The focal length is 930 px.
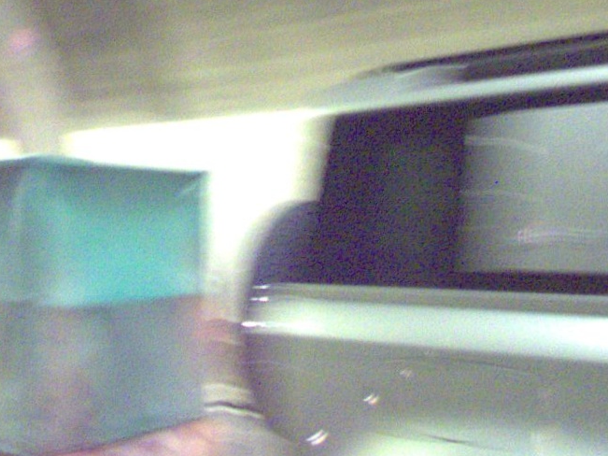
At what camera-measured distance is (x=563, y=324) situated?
6.71 feet

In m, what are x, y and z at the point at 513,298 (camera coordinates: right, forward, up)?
(0.42, 2.12, -0.14)

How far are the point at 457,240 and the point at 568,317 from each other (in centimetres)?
26

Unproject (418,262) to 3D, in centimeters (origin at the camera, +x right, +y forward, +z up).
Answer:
(25, 231, -8)

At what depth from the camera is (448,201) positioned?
87.2 inches

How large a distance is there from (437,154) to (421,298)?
0.34 m

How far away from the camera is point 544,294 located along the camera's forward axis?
2.11 meters

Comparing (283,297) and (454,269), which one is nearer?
(454,269)

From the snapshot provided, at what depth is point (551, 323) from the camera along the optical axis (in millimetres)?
2078

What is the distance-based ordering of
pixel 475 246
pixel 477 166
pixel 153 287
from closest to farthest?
1. pixel 475 246
2. pixel 477 166
3. pixel 153 287

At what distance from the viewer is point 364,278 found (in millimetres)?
2300

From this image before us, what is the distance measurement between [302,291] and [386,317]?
242 millimetres

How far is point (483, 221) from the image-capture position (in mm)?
2222

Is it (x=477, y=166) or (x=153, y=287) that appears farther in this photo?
(x=153, y=287)

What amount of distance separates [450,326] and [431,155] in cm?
39

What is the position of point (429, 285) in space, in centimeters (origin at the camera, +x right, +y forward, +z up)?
(26, 221, -12)

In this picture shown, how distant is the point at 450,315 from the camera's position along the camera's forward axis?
83.7 inches

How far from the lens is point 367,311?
7.32 ft

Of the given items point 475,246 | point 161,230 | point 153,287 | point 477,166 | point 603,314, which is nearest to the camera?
point 603,314

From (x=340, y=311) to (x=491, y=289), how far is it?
326mm

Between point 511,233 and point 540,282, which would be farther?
point 511,233

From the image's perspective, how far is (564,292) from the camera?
6.88 ft

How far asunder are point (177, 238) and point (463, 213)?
0.74 m
